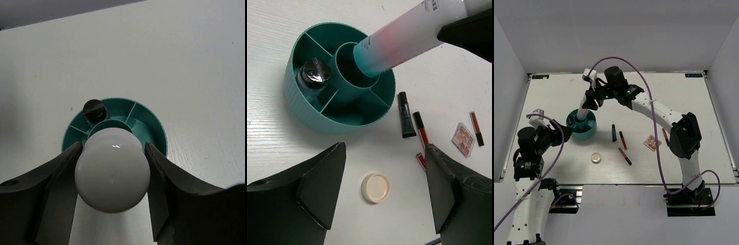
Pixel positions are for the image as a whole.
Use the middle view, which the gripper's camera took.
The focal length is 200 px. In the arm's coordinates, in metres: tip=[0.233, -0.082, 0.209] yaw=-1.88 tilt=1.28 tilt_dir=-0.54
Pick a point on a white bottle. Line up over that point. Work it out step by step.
White bottle: pixel (395, 48)
Going straight down, the gripper lands at: (310, 168)
Gap right in the picture ~ 0.022 m
Gap up in the picture ~ 0.107 m
Picture right, in the arm's axes = (cos(yaw), sin(yaw)) = (cos(-1.88), sin(-1.88)) = (-0.304, -0.953)
Picture up, in the arm's axes = (-sin(yaw), cos(yaw)) = (0.953, -0.304)
Move = gap right * picture right + gap up * picture up = 0.022 * (-0.304, -0.953) + 0.107 * (0.953, -0.304) = (0.095, -0.053) m
Target = tip + move = (0.233, -0.082) + (0.095, -0.053) = (0.328, -0.135) m
Length of the move = sqrt(0.095**2 + (-0.053)**2) = 0.109 m
Already lined up (within 0.02 m)? 0.109 >= 0.02, so no
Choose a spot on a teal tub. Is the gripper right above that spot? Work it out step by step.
Teal tub: pixel (309, 109)
Going straight down, the gripper lands at: (310, 168)
Gap right in the picture ~ -0.032 m
Gap up in the picture ~ 0.060 m
Picture right, in the arm's axes = (cos(yaw), sin(yaw)) = (cos(-1.88), sin(-1.88)) = (-0.304, -0.953)
Picture up, in the arm's axes = (-sin(yaw), cos(yaw)) = (0.953, -0.304)
Move = gap right * picture right + gap up * picture up = -0.032 * (-0.304, -0.953) + 0.060 * (0.953, -0.304) = (0.067, 0.012) m
Target = tip + move = (0.233, -0.082) + (0.067, 0.012) = (0.300, -0.070) m
Length of the move = sqrt(0.067**2 + 0.012**2) = 0.068 m
Lined up (within 0.02 m)? 0.068 >= 0.02, so no
